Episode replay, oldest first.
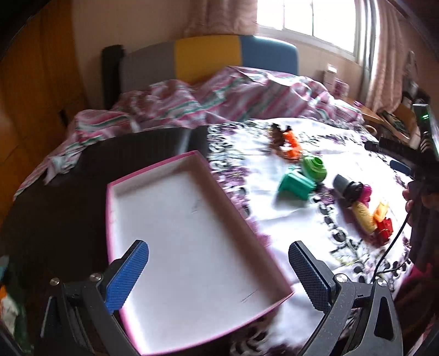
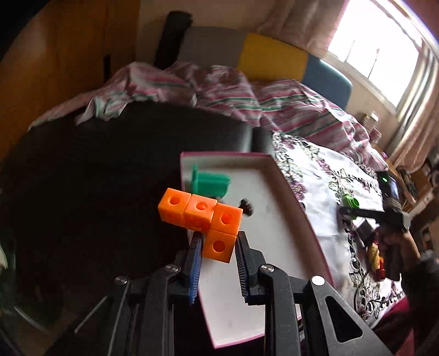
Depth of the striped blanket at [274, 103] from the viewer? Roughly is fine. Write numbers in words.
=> Sixty-five centimetres
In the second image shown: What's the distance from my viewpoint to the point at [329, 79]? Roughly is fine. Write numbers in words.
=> Seventy centimetres
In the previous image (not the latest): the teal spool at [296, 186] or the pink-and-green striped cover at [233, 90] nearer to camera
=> The teal spool
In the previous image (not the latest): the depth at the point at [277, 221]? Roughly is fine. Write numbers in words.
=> Twenty-five centimetres
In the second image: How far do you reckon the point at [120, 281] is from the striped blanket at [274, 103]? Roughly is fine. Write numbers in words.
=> Seventy-nine centimetres
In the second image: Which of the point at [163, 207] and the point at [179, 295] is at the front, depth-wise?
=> The point at [179, 295]
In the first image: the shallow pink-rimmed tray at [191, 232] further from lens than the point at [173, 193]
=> No
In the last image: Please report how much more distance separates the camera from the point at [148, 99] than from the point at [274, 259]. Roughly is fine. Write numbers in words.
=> Twenty-six centimetres
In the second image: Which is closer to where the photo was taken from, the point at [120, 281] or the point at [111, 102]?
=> The point at [120, 281]
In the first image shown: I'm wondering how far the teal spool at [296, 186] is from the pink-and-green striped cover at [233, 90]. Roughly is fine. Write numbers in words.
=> Fifty-seven centimetres
